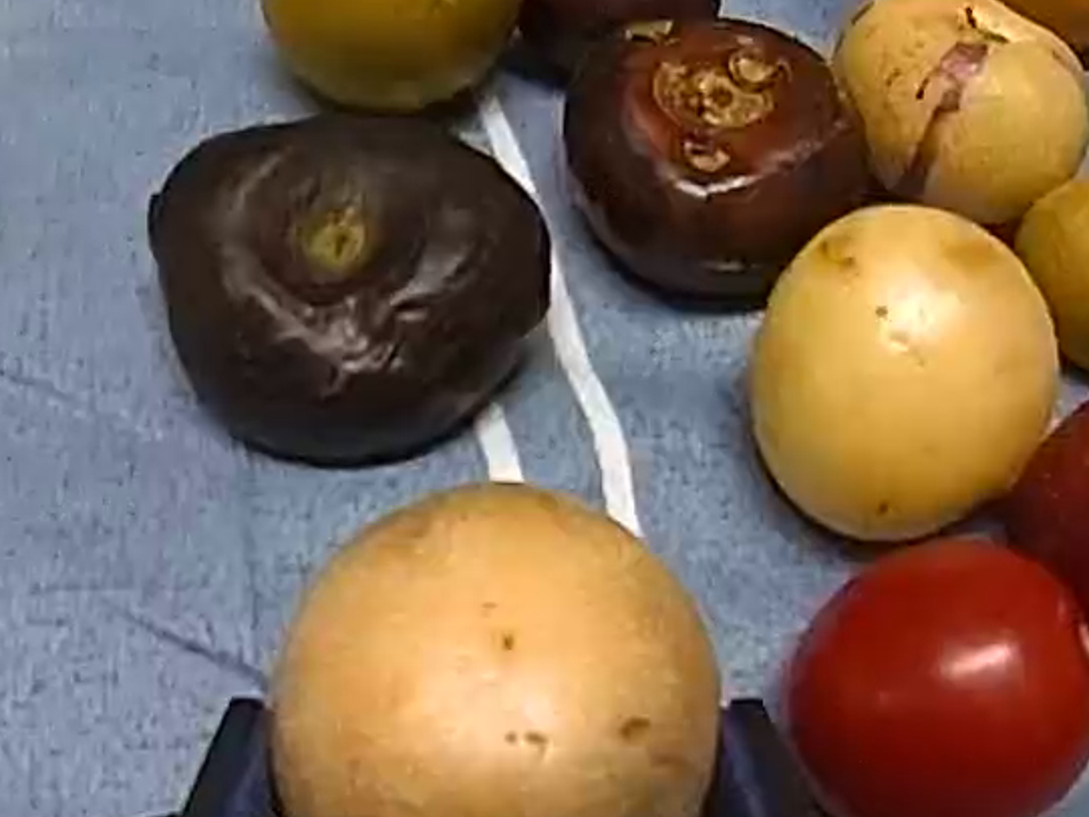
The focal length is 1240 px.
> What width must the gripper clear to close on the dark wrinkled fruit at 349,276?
4.5 centimetres
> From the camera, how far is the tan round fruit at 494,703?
9.9 centimetres
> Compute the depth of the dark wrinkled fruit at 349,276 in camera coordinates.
13.8 centimetres
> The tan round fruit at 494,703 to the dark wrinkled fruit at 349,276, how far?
5.7 centimetres
